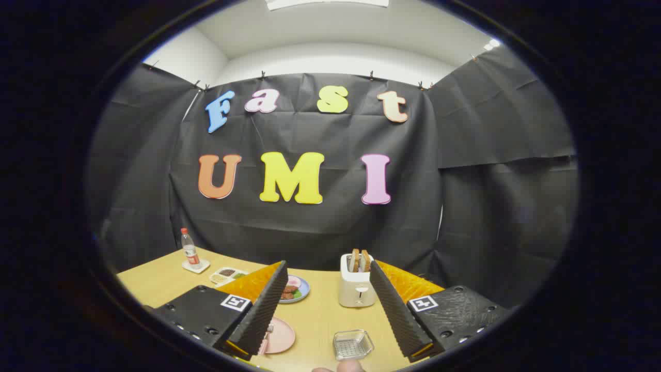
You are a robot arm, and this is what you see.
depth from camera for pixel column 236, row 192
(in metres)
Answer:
about 0.823 metres
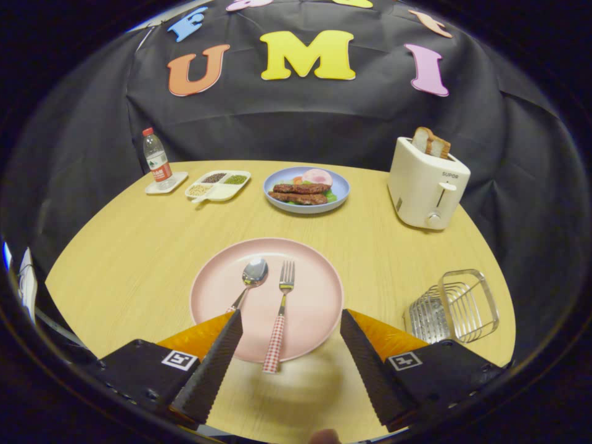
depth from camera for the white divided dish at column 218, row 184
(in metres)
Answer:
about 0.480 metres
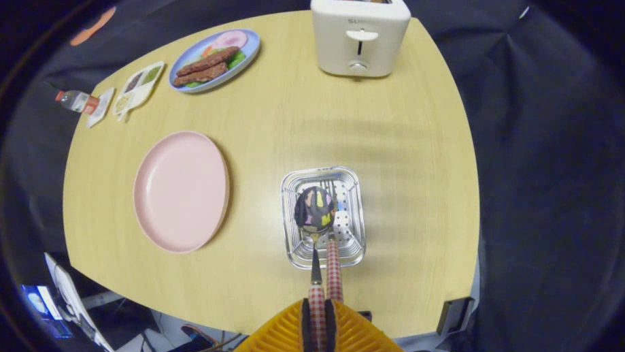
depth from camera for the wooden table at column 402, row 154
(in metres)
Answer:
about 0.309 metres
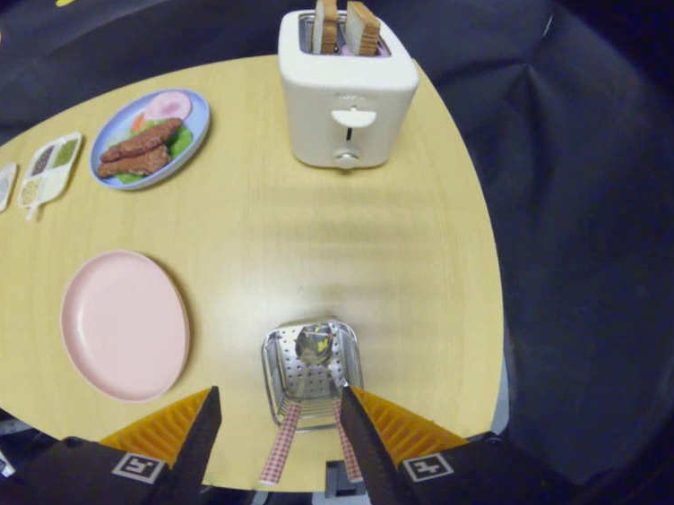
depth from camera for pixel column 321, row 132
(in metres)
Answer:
about 0.267 metres
